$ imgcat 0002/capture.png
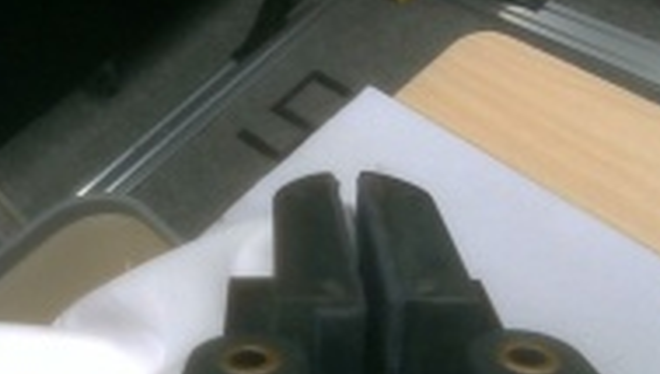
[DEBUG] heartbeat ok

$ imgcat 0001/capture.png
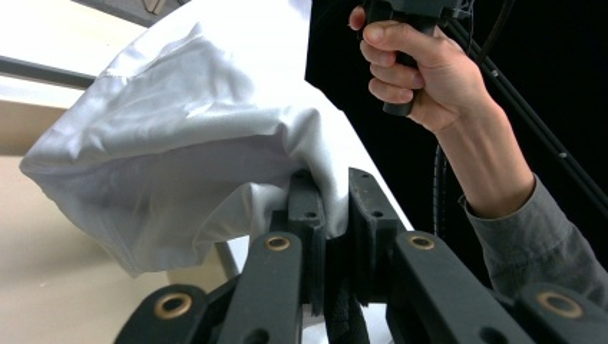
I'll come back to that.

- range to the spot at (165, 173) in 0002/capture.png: 136 cm.
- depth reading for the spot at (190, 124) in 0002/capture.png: 139 cm.
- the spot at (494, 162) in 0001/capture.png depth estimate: 30 cm.
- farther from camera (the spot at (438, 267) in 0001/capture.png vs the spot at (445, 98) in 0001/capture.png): The spot at (445, 98) in 0001/capture.png.
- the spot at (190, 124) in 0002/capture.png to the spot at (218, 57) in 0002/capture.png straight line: 18 cm.
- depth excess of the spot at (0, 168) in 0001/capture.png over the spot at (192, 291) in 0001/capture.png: 18 cm.
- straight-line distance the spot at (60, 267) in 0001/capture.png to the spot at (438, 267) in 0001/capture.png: 28 cm.
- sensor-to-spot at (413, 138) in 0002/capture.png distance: 44 cm.
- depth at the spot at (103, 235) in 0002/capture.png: 35 cm.
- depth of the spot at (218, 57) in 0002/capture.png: 150 cm.
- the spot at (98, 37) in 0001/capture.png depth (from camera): 42 cm.
